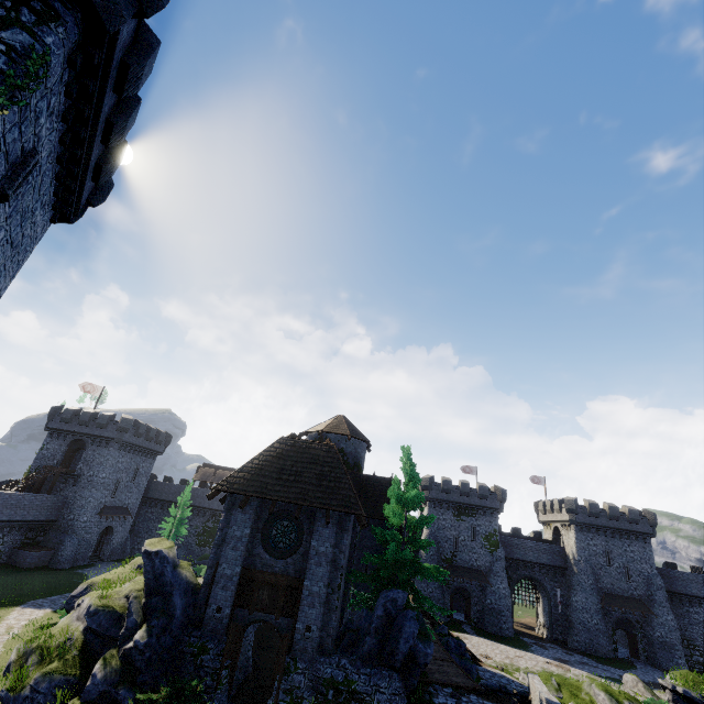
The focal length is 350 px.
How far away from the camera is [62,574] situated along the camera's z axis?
3541 cm

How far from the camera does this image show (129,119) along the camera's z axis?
1275 centimetres

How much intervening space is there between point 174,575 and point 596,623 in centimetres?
5214

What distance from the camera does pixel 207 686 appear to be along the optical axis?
13.3m

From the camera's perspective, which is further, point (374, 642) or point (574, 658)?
point (574, 658)

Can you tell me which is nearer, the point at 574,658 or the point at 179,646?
the point at 179,646

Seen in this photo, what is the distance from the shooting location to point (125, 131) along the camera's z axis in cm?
1325

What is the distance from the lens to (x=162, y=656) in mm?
13398

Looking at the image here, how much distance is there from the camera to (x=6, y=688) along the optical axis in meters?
12.6

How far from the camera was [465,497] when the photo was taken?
50.1m

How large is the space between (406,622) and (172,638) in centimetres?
932

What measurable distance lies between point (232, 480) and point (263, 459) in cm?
177

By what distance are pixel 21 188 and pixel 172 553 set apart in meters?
15.1

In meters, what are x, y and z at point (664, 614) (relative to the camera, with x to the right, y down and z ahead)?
(38.42, 32.21, 43.22)

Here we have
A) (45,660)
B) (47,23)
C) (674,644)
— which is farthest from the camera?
(674,644)

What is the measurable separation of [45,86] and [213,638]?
18.8m

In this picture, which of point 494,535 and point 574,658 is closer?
point 574,658

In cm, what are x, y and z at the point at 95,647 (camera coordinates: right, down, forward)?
(-1014, 1166, 1390)

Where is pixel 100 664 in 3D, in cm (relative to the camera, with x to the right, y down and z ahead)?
(-894, 1113, 1252)

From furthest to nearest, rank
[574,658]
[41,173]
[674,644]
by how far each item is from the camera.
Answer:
1. [674,644]
2. [574,658]
3. [41,173]

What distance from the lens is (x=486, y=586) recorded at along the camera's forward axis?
45.7 m

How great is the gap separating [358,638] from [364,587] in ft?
36.8

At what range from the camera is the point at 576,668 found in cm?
3416
